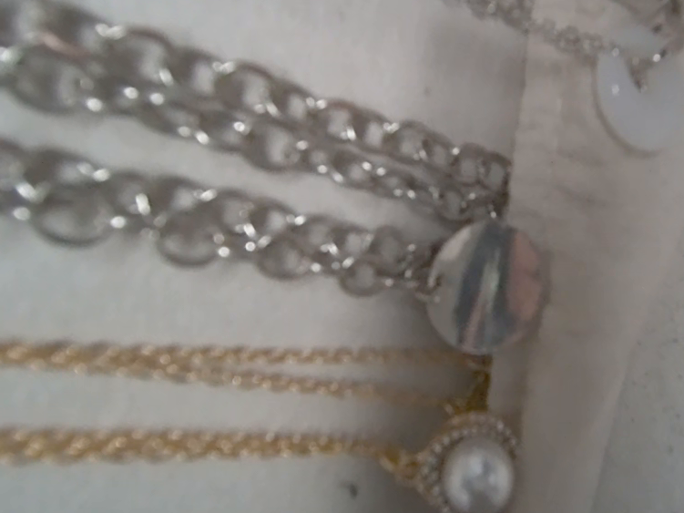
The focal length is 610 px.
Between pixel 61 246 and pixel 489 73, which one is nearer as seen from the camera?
pixel 61 246

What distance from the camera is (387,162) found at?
8.7 centimetres

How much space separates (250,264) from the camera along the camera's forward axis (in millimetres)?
82

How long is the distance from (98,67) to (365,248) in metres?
0.04

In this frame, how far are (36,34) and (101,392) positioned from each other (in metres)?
0.04

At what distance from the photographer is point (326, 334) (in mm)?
92

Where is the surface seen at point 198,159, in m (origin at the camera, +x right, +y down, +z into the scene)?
(-0.015, -0.010, 0.073)

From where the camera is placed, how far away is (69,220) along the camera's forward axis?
0.07m

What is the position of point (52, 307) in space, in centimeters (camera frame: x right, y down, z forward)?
(-2.8, 0.5, 7.1)

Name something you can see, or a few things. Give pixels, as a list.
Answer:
- pearl pendant [474, 477]

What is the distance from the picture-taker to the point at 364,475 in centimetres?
10.3

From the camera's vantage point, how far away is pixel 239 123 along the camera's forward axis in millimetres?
73

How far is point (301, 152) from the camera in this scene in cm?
7.8

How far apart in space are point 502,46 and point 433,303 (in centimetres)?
3.9

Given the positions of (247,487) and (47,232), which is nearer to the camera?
(47,232)

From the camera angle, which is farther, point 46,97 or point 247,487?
point 247,487

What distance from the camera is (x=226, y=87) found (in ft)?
0.23

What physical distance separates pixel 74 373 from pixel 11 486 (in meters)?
0.01
